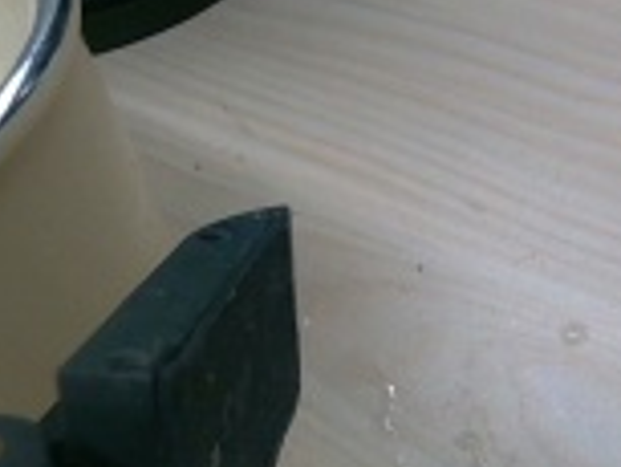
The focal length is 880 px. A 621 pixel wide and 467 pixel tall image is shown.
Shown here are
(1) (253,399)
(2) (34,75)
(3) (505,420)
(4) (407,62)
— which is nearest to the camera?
(1) (253,399)

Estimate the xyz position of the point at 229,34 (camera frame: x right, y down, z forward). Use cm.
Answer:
(-2.8, -7.2, 33.0)

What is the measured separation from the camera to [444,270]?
9.46 inches

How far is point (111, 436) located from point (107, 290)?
0.201ft

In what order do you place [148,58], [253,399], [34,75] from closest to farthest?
[253,399] < [34,75] < [148,58]

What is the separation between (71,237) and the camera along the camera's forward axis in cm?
12.4

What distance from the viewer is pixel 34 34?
11.3cm

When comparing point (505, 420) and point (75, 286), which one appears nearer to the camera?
point (75, 286)

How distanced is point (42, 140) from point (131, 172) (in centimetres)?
2.7

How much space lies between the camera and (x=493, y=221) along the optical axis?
247 millimetres

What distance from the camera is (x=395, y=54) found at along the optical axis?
304mm

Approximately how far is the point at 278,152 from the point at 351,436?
0.103 m

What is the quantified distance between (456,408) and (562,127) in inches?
3.96

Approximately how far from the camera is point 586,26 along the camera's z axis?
0.962 feet

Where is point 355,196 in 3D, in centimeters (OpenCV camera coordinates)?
(1.4, -1.1, 26.5)

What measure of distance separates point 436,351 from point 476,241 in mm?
37

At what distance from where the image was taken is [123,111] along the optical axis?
312 mm

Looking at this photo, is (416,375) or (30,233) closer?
(30,233)

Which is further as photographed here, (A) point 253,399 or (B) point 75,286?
(B) point 75,286

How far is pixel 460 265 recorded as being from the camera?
0.240m

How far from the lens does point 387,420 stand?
0.215 m

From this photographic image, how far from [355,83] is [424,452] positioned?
13.7cm

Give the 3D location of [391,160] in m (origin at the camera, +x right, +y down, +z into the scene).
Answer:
(0.026, -0.022, 0.271)
